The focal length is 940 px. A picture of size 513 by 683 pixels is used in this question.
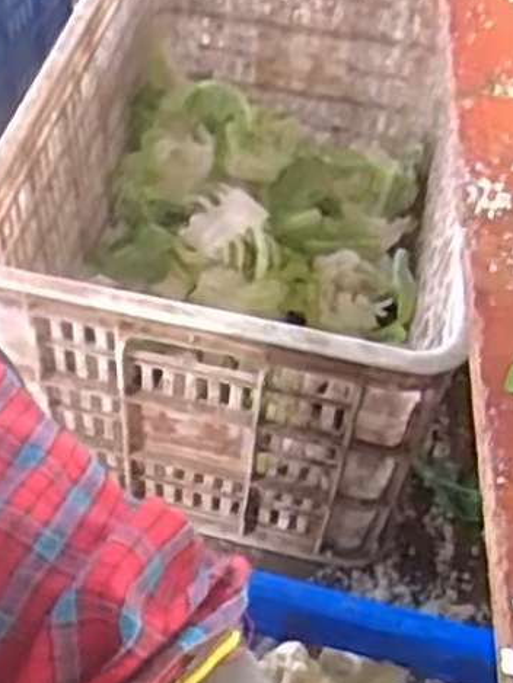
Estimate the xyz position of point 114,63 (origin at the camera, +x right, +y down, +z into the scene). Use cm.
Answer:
(-13.4, -26.1, 86.8)

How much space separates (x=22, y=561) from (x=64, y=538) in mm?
15

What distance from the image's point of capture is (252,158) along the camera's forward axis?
94.7 centimetres

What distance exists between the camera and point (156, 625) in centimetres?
27.3

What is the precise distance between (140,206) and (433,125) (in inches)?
13.25

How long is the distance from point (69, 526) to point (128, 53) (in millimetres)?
697

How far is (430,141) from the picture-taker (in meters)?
1.053

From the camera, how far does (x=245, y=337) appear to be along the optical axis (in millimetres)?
599

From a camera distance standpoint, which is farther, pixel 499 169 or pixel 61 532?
pixel 499 169

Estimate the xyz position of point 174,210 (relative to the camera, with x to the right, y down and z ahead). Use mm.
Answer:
(-83, -132, 935)

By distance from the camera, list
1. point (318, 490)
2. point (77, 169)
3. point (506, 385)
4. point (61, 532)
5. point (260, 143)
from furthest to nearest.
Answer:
point (260, 143) → point (77, 169) → point (318, 490) → point (506, 385) → point (61, 532)

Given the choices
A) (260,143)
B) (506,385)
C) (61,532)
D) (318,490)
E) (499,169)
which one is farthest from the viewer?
(260,143)

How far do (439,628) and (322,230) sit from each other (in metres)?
0.543

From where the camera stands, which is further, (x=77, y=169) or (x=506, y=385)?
(x=77, y=169)

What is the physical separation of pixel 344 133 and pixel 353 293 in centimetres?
25.7

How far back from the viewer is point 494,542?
43.7cm

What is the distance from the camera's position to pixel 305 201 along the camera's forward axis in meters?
0.985

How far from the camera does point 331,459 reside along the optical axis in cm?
70.2

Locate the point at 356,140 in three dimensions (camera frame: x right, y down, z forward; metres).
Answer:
(0.114, -0.234, 1.103)

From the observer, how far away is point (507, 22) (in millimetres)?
717

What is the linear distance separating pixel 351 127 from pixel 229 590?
875 mm

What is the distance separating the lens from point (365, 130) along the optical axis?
109.6cm

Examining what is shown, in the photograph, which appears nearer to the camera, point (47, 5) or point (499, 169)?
point (499, 169)
